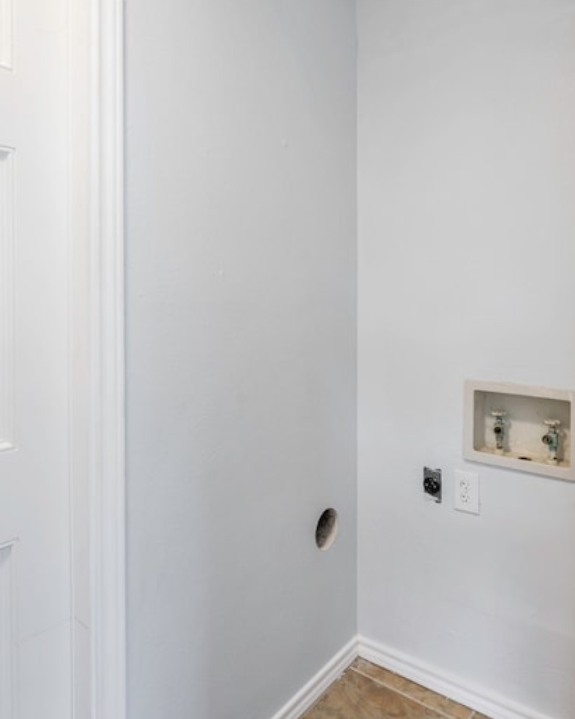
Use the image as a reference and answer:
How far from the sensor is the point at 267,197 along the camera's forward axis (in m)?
1.46

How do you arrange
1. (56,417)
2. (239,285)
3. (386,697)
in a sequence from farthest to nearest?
(386,697), (239,285), (56,417)

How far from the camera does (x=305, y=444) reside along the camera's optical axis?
1.61 m

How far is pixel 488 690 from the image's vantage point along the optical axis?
1559 mm

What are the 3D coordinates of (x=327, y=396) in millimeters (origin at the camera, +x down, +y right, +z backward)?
(129, 141, -1709)

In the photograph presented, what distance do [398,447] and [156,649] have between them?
0.98 m

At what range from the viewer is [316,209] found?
1.64m

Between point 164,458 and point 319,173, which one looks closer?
point 164,458

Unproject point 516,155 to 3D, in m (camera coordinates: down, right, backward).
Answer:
(-0.60, 0.68, -1.48)

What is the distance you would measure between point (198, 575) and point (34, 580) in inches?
14.6

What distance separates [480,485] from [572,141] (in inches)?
40.8

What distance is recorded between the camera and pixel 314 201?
5.37ft

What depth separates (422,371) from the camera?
66.5 inches

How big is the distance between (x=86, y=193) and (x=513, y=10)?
1.32 m

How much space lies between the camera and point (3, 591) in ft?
3.37

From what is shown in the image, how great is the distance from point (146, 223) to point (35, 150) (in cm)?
24

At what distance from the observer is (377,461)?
1.81 m

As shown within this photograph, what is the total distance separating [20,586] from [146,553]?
0.24 metres

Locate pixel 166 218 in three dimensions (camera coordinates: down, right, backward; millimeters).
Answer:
(-315, -268, -1196)

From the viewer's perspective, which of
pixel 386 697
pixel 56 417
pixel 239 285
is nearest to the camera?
pixel 56 417

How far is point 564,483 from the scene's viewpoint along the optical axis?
1416 mm

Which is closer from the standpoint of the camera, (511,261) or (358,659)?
(511,261)
